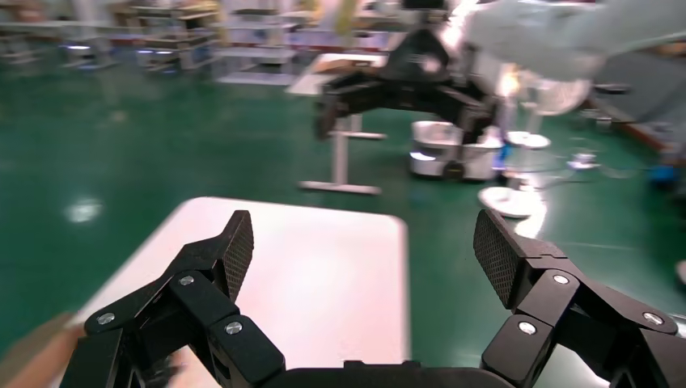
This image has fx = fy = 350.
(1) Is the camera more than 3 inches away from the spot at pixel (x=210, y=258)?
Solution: Yes
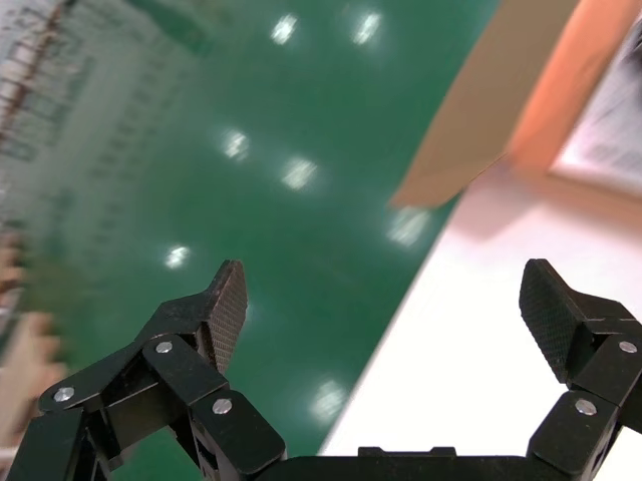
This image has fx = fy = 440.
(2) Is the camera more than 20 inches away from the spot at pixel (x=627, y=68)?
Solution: No
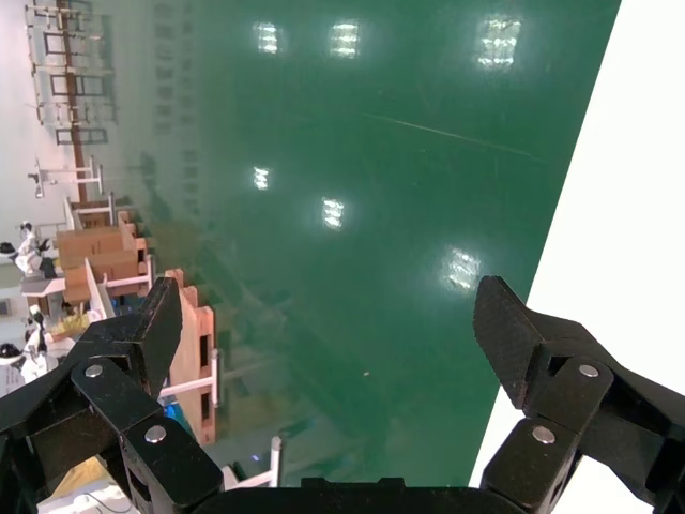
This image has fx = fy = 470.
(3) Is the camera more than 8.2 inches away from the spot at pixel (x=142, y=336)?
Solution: No
